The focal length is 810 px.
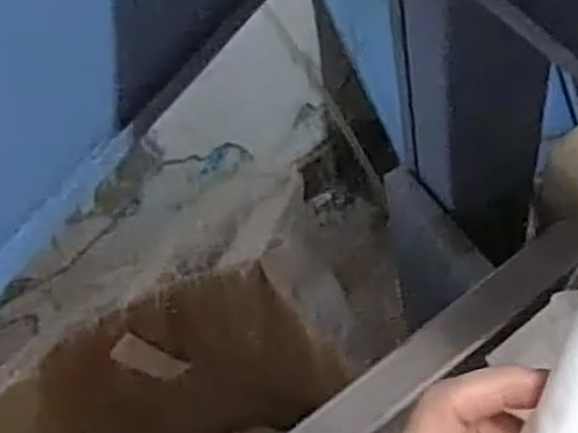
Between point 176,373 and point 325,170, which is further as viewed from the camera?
point 325,170

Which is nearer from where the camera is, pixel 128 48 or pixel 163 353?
pixel 128 48

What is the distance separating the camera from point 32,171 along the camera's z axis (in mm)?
463

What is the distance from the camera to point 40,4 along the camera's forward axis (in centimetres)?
44.2

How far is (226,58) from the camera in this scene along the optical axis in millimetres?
1485

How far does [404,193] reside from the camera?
811 millimetres

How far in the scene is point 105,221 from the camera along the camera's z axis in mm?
1453

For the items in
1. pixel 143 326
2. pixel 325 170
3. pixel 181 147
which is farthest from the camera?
pixel 325 170

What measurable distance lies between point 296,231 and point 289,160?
766mm

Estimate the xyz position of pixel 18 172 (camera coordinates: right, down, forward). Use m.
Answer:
(-0.140, -0.023, 0.458)

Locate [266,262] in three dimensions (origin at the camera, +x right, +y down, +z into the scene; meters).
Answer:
(-0.020, 0.046, 0.815)

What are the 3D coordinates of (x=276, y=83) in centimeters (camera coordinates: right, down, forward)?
(-1.9, -25.0, 155.2)

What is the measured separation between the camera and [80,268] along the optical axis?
148.8 cm

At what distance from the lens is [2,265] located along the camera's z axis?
462 mm

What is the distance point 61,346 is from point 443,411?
0.644 meters

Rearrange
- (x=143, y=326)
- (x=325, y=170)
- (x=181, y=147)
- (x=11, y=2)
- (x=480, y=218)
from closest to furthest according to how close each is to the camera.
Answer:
(x=11, y=2)
(x=480, y=218)
(x=143, y=326)
(x=181, y=147)
(x=325, y=170)

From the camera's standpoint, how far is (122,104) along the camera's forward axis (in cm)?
48.1

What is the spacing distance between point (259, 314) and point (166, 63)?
1.366ft

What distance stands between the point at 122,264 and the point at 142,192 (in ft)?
0.443

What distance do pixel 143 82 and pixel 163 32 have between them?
31 millimetres

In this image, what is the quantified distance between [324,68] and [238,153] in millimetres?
231

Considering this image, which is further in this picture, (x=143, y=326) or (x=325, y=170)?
(x=325, y=170)

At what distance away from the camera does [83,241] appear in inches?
56.56
